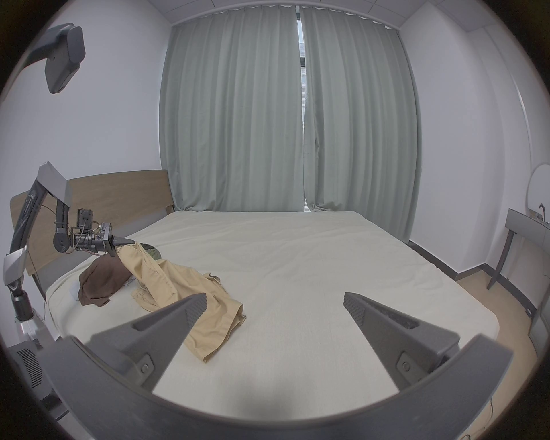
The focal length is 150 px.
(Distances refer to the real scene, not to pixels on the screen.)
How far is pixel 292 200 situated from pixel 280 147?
0.522 m

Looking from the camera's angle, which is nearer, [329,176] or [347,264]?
[347,264]

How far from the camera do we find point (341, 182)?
4.441 ft

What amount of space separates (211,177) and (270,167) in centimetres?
59.5

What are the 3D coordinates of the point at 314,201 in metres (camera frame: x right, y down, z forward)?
(0.395, -0.187, 1.461)

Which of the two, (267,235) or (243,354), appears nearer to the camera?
(243,354)

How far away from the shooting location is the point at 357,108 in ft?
3.606

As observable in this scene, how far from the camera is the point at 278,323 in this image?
347 mm

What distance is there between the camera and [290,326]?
336mm

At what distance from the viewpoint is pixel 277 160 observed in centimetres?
133.5

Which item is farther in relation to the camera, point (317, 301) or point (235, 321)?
point (317, 301)

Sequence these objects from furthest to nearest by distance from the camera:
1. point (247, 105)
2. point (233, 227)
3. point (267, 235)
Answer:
point (247, 105)
point (233, 227)
point (267, 235)

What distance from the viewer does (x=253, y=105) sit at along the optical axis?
1148mm

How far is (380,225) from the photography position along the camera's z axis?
4.647ft

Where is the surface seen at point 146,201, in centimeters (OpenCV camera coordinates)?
(-117.5, -17.6, 109.2)

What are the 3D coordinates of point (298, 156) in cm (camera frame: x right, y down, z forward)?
(21.3, -59.1, 130.6)

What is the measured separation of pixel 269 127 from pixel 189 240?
116.5 cm

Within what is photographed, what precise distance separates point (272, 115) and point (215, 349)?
1572 mm

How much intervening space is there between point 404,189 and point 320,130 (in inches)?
43.37

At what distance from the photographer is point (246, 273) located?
552 mm

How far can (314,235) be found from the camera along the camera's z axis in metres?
0.895

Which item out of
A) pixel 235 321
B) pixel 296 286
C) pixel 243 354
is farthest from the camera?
pixel 296 286

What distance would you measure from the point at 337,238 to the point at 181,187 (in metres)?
1.568
